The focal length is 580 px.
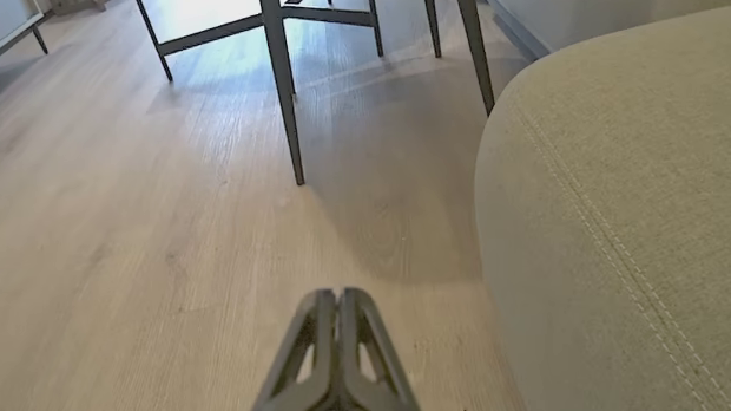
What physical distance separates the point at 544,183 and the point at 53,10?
3719 millimetres

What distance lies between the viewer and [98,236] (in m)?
1.154

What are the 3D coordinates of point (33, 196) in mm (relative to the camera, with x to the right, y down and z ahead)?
(-828, -22, 1393)

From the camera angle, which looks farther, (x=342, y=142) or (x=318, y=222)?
(x=342, y=142)

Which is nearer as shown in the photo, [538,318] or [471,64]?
[538,318]

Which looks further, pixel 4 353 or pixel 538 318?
pixel 4 353

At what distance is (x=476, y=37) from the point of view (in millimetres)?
1087

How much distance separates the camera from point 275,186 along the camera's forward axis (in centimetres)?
116.2

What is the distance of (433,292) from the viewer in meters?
0.814

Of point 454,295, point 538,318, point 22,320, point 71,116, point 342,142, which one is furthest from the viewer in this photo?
point 71,116

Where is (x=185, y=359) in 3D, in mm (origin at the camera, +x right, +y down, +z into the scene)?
(-257, 220, 811)

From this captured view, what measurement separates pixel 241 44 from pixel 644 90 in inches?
71.88

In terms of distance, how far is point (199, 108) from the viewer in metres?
1.624

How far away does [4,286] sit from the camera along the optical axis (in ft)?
3.554

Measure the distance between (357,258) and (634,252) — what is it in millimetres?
623

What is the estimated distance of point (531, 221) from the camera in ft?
1.361

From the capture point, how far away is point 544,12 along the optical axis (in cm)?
113.6

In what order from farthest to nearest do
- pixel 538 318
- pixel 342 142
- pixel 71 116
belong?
pixel 71 116 → pixel 342 142 → pixel 538 318

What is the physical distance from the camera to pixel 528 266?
42.3 centimetres

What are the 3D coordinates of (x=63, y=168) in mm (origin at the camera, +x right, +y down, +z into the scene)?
(-804, -99, 1491)

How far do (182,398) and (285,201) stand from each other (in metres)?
0.450

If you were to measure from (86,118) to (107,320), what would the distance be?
42.11 inches

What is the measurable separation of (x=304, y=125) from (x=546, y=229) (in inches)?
40.08
